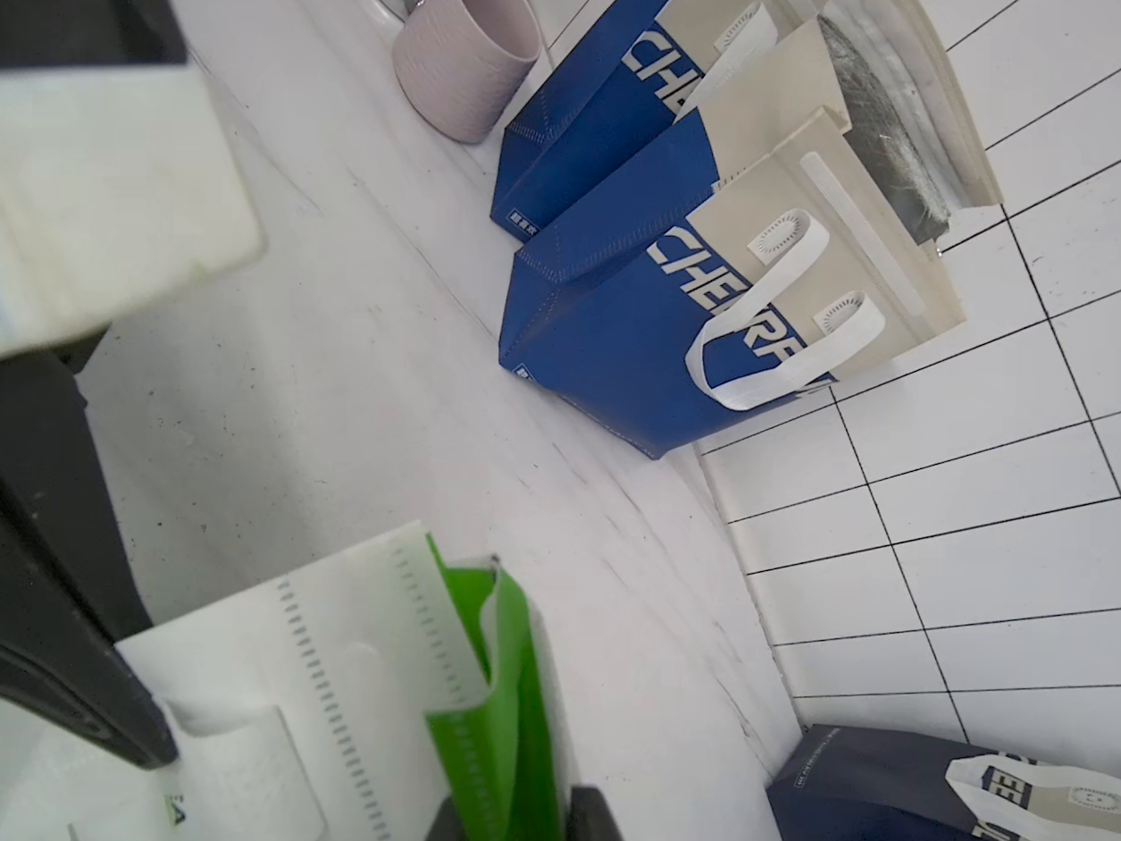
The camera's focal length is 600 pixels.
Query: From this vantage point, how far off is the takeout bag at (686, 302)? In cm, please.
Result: The depth is 40.0 centimeters.
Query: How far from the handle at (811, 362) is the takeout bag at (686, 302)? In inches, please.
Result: About 3.9 inches, straight-line.
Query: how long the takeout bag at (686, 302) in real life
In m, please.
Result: That's around 0.269 meters.
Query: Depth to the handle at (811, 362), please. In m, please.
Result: About 0.418 meters.
